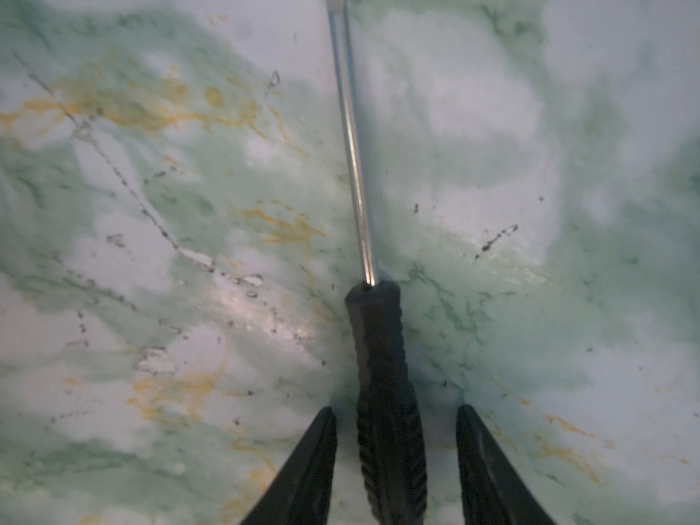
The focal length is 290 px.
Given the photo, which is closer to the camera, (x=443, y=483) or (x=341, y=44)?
(x=341, y=44)

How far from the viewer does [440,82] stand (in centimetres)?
7.6

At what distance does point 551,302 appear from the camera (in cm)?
8.3

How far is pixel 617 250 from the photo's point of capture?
77 millimetres

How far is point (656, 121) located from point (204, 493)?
0.180 meters

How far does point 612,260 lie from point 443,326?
0.054m

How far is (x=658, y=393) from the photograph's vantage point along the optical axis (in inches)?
3.31

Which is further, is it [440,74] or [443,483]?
[443,483]

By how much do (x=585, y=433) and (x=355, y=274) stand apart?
92mm

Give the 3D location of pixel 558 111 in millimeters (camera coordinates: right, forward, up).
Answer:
(57, 73, 39)

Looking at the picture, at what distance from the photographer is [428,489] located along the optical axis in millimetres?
102

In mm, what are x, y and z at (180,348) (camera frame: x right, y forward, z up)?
(-52, 102, -25)

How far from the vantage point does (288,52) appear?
8.0cm

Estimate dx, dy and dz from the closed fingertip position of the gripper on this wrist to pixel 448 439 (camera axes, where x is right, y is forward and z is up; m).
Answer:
(0.021, 0.002, -0.008)

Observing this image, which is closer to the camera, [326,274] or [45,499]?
[326,274]

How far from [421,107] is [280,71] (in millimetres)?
39

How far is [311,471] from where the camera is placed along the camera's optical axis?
0.250 feet

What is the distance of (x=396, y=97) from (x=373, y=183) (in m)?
0.022

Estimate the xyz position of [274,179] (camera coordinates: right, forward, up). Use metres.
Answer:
(-0.021, 0.087, 0.022)

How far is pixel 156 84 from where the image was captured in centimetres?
8.7

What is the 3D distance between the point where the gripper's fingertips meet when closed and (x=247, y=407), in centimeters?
4.7

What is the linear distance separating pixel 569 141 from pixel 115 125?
12.6cm

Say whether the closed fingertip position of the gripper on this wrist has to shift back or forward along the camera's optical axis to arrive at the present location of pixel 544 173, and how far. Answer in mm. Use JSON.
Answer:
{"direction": "back", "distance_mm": 18}

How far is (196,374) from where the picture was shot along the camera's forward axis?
10.3cm

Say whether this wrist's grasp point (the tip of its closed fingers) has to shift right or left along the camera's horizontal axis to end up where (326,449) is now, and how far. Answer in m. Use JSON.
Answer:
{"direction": "left", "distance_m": 0.019}
